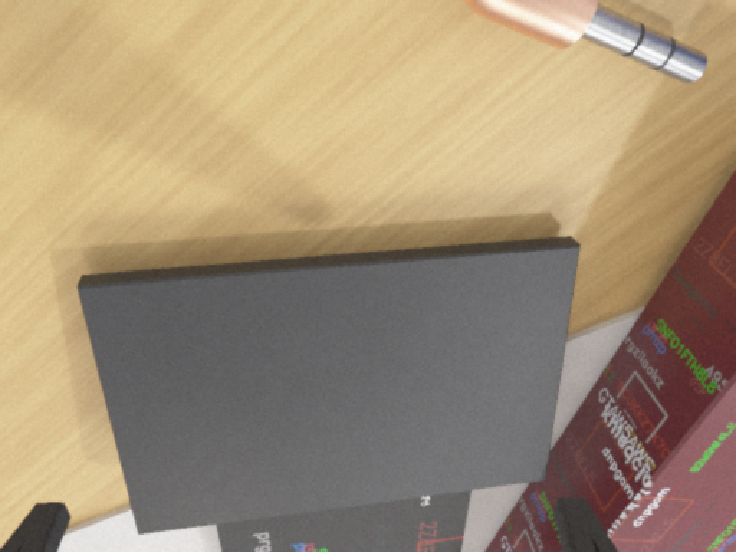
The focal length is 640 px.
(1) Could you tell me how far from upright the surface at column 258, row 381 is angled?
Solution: approx. 81°
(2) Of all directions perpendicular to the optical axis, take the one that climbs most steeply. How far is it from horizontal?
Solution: approx. 36°
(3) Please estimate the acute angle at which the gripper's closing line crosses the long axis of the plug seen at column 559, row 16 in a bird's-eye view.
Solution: approx. 22°
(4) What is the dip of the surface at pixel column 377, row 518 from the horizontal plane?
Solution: approx. 0°
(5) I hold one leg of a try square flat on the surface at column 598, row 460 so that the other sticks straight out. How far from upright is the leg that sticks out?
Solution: approx. 90°
